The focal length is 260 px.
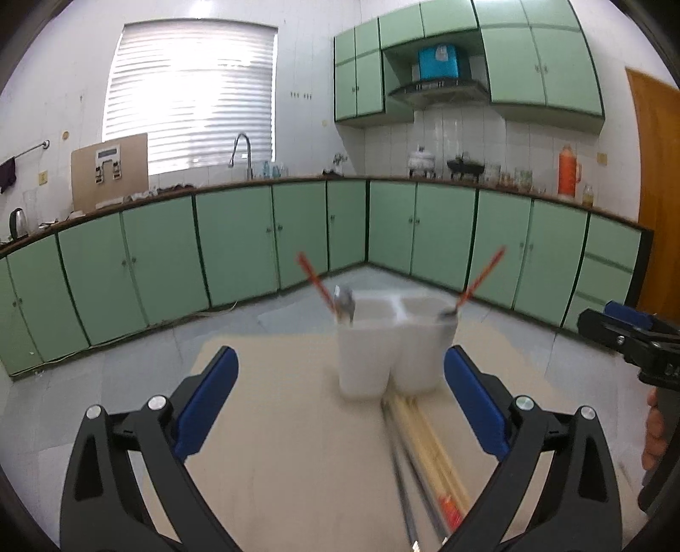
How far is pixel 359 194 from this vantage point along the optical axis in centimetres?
204.1

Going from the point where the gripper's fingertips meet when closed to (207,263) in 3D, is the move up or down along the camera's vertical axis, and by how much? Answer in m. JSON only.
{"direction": "up", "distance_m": 0.123}

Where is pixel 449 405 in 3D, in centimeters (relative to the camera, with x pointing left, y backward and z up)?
(-14.3, -29.6, -16.7)

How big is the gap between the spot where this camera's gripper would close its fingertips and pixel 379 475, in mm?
189

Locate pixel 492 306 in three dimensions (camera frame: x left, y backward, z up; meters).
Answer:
(-1.002, -1.532, -0.182)

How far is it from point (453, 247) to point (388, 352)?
154.8 centimetres

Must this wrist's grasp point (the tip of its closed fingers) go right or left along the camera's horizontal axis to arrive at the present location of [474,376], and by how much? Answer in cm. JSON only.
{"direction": "right", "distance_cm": 5.0}

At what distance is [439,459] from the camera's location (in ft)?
0.72

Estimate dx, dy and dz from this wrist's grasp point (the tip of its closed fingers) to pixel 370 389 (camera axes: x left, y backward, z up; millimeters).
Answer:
(-38, -185, -107)

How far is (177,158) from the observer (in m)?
1.49

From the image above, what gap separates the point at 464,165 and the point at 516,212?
0.54 meters

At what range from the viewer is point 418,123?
2064 mm

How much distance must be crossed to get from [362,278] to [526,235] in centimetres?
125.5

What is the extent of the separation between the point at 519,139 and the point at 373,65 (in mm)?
1363

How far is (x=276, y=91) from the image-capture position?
1792 mm

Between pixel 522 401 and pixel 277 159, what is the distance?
2.32 m

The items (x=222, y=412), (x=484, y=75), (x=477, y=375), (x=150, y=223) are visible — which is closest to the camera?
(x=477, y=375)

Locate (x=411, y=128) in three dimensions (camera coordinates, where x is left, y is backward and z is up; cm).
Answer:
(-66.3, -214.4, 144.4)

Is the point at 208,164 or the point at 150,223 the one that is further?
the point at 208,164

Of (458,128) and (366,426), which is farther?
(458,128)

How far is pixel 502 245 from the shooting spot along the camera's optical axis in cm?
136.9

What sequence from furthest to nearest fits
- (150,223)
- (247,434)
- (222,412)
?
(150,223), (222,412), (247,434)

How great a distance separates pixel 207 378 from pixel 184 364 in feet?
4.10

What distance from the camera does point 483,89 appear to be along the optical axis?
124.5 centimetres

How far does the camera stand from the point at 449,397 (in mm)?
310

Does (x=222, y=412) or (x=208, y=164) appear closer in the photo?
(x=222, y=412)

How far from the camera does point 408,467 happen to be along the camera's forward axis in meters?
0.22
